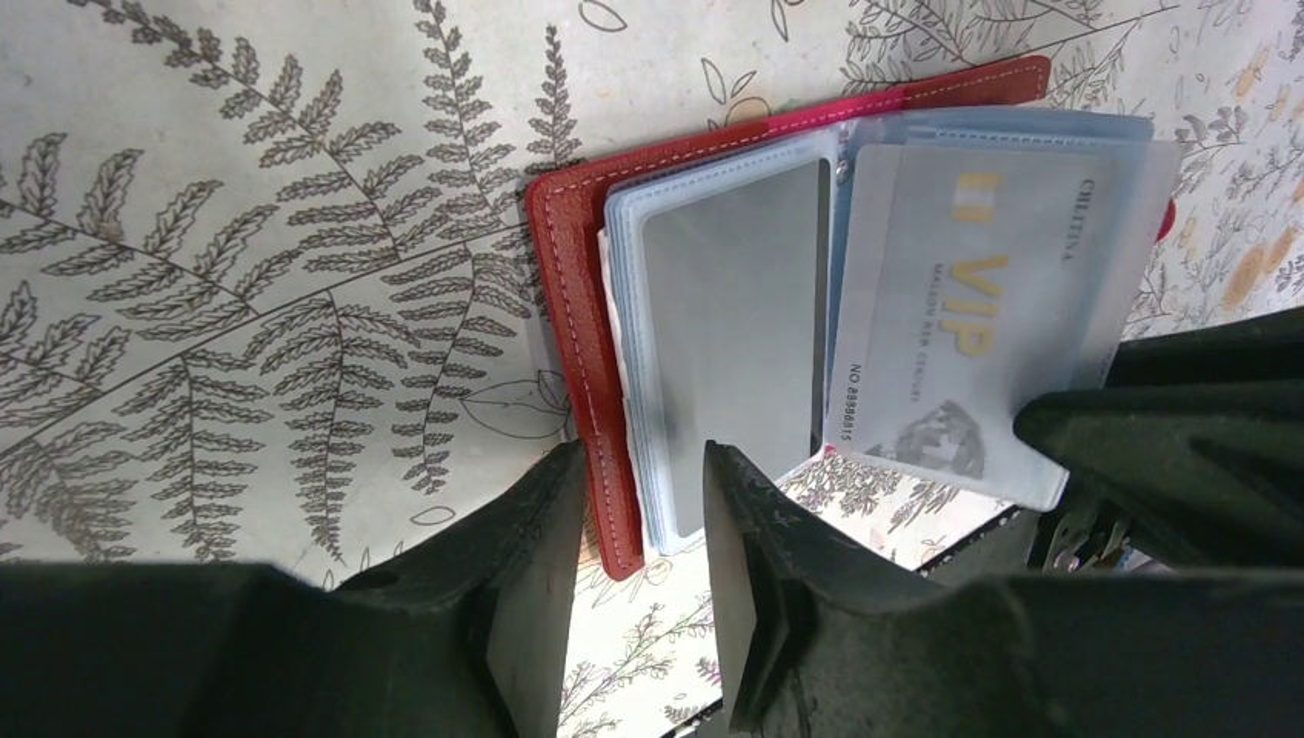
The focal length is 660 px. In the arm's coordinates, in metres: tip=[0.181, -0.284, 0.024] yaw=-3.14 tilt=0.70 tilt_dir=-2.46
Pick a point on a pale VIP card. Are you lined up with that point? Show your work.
Pale VIP card: at (975, 249)
Where the gripper would land if it went straight down: (637, 451)
Error right in the picture ≈ 0.078 m
Error up in the picture ≈ 0.041 m
Picture right, in the arm's axes = (cos(yaw), sin(yaw)) = (cos(-3.14), sin(-3.14)) = (-1.000, -0.002)
Picture up, in the arm's axes = (-sin(yaw), cos(yaw)) = (0.002, -1.000)
Move = error right · picture right + error up · picture up = 0.078 · (-1.000, -0.002) + 0.041 · (0.002, -1.000) = (-0.078, -0.041) m
Goal = tip + move = (0.181, -0.284) + (-0.078, -0.041) = (0.103, -0.325) m
Length of the move = √((-0.078)² + (-0.041)²) = 0.088 m
Lined up (within 0.02 m)? 0.088 ≥ 0.02, so no
